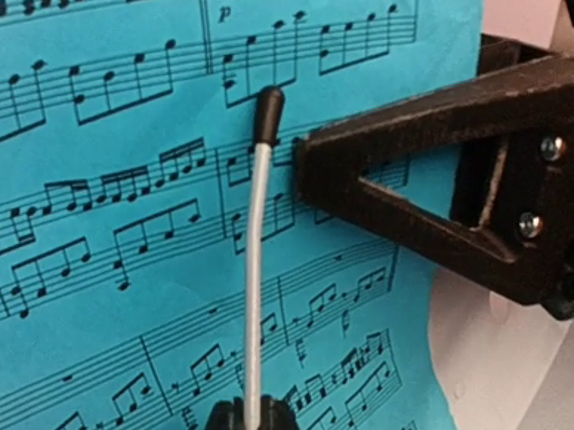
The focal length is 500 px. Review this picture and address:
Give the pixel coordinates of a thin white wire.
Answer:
[256,262]

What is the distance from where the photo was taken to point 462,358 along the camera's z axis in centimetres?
20.5

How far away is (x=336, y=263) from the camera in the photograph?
138 millimetres

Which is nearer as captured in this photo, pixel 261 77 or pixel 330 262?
pixel 261 77

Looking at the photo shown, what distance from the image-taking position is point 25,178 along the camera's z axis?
0.271 ft

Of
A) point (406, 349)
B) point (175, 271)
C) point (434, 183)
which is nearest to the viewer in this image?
point (175, 271)

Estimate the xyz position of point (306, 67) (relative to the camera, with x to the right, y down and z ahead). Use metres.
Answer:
(0.005, -0.032, 0.107)

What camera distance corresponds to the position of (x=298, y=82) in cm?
10.7

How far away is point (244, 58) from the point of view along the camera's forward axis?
0.320 feet

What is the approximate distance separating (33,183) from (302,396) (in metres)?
0.097

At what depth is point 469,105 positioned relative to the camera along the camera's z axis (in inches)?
4.27

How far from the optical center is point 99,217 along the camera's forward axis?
0.303 feet

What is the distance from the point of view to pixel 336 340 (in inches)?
5.79

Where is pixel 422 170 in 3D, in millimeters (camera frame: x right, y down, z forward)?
(36, -11, 131)

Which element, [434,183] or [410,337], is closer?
[434,183]

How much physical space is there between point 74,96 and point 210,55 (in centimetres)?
2.7

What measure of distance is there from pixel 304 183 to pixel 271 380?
5.6cm
